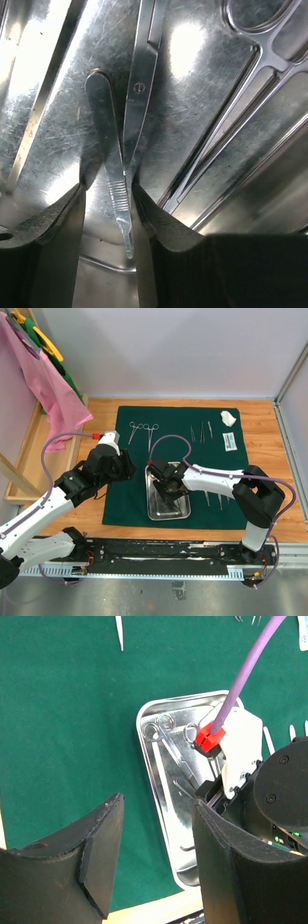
1. How far from the tips of my gripper is the flat scalpel handle at <107, 132>? I need it in mm. Roughly is fine.
Distance from the claw tips to the flat scalpel handle at <107, 132> is estimated at 37 mm.
